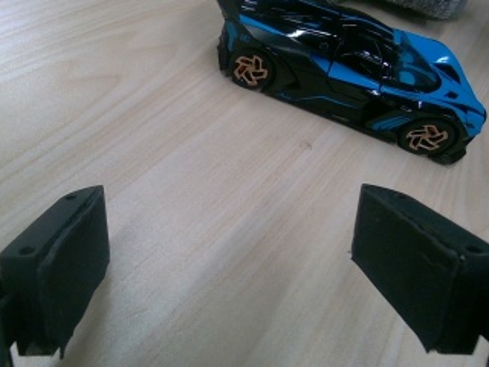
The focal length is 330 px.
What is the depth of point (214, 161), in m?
0.143
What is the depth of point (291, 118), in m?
0.167
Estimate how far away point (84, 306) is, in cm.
7.7
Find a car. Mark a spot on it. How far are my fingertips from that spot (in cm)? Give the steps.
Where the fingertips would meet: at (227, 205), depth ≈ 11.4 cm
Car: at (307, 51), depth ≈ 15.3 cm
Ahead = object depth - fingertip depth = 15.3 - 11.4 = 3.9 cm
Right of the fingertips ≈ 4.1 cm
Down from the fingertips ≈ -6.9 cm
Straight-line distance = √(ahead² + right² + down²) = √(3.9² + 4.1² + (-6.9)²) = 8.9 cm
